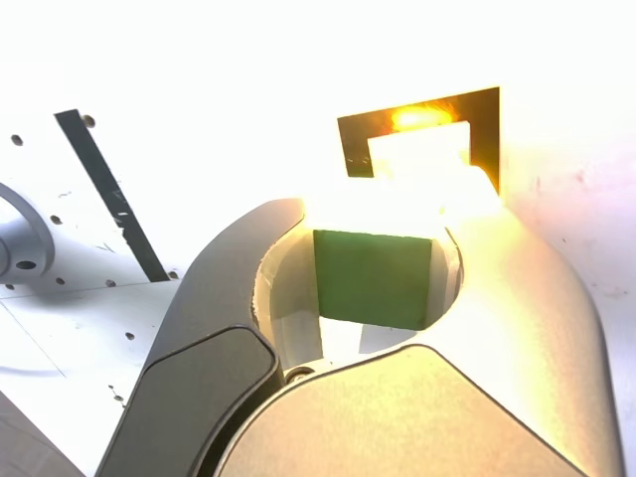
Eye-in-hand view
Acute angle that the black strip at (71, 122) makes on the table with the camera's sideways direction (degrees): 75
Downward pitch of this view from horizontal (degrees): 57
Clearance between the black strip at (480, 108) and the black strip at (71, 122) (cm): 17.3
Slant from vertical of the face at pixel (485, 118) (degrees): 90
